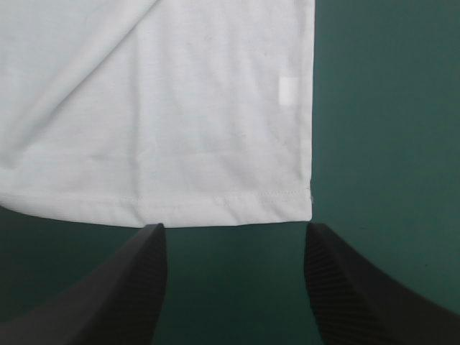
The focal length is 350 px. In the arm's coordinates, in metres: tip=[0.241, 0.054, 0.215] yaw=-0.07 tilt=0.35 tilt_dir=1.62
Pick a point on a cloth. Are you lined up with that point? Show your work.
Cloth: pixel (149, 111)
Going straight down, the gripper lands at: (238, 198)
Offset right in the picture ≈ -0.065 m
Offset up in the picture ≈ 0.061 m
Picture right, in the arm's axes = (cos(yaw), sin(yaw)) = (cos(-0.07), sin(-0.07)) = (0.998, -0.070)
Picture up, in the arm's axes = (-sin(yaw), cos(yaw)) = (0.070, 0.998)
Move = offset right · picture right + offset up · picture up = -0.065 · (0.998, -0.070) + 0.061 · (0.070, 0.998) = (-0.061, 0.065) m
Goal = tip + move = (0.241, 0.054) + (-0.061, 0.065) = (0.180, 0.119) m
Distance to move = √((-0.061)² + 0.065²) = 0.089 m
Lined up (within 0.02 m)? 0.089 ≥ 0.02, so no
